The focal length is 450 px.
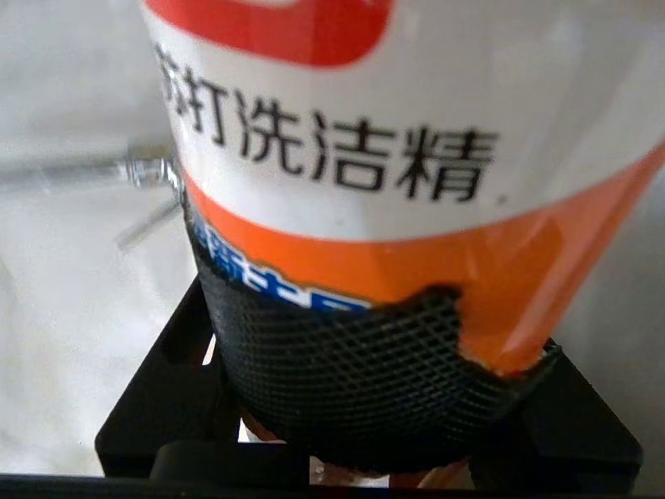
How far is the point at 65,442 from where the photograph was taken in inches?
25.68

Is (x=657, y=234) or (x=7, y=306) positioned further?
(x=7, y=306)

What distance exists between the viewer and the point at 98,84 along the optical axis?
0.41m

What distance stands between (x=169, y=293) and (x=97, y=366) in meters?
0.15

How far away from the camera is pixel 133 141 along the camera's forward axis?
1.414ft

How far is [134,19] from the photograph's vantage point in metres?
0.38

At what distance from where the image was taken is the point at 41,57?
37.8 cm

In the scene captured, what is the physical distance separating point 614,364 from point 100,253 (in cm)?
54.0

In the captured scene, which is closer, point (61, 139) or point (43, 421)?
point (61, 139)

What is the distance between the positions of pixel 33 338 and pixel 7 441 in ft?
0.68

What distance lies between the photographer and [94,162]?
0.42 meters

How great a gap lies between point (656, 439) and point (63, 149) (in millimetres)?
602

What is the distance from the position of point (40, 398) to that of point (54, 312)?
0.521 feet

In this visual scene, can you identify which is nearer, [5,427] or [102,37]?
[102,37]

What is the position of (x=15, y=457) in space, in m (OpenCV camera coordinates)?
(-0.477, 0.313, 0.632)

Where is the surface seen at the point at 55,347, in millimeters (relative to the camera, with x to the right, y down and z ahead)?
(-361, 127, 554)

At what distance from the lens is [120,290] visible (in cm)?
54.2

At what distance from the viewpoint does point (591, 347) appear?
1.421ft

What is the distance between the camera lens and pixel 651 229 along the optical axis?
36.8 cm

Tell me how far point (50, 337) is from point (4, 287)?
91mm

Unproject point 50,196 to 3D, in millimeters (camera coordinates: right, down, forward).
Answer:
(-296, -56, 449)
